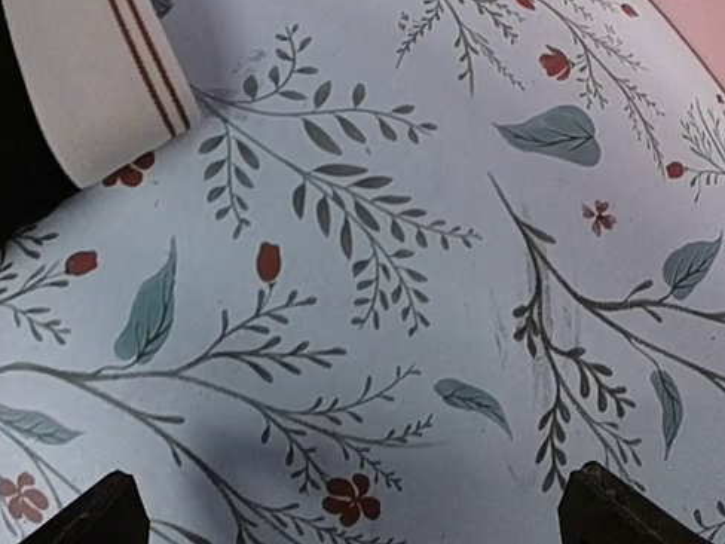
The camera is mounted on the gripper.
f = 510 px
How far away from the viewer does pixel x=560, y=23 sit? About 14.2 centimetres.
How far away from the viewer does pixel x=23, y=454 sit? About 10.7 centimetres.
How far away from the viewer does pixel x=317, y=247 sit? About 12.3 centimetres.
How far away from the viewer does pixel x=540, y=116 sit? About 13.6 centimetres.
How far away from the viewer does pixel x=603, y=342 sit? About 13.0 centimetres.
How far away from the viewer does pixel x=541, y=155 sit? About 13.5 centimetres.
